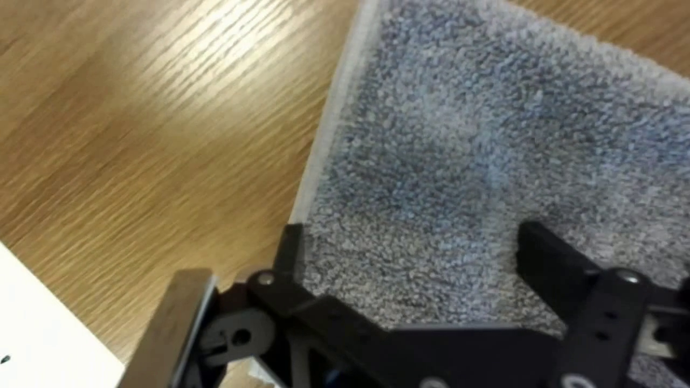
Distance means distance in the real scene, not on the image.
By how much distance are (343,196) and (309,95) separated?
4.6 centimetres

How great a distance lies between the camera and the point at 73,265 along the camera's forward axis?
19.8 centimetres

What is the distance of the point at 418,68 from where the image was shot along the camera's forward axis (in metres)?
0.158

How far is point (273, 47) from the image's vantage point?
0.546 ft

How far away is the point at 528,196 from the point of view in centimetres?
16.5

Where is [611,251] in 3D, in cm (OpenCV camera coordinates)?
(11.0, 2.3, 16.5)

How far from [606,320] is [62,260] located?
0.228m

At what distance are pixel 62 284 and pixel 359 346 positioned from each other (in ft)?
0.624

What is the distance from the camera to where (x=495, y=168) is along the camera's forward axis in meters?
0.164

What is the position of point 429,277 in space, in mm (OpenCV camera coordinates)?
(35, 35, 169)

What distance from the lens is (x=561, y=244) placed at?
0.449 feet

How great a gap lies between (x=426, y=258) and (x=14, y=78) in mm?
201

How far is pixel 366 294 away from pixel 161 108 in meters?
0.123

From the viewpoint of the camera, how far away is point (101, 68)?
0.174 meters

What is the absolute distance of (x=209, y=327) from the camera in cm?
10.4

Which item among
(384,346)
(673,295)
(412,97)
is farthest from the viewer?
(412,97)

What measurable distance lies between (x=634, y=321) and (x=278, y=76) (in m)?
0.147

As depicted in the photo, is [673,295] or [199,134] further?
[199,134]

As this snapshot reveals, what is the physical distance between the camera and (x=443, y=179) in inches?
6.48

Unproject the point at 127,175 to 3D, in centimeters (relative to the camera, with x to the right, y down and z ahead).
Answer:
(-10.2, -0.9, 18.5)

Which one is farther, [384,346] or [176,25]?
[176,25]

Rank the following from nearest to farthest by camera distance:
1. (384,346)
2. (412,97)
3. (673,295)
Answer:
(384,346)
(673,295)
(412,97)
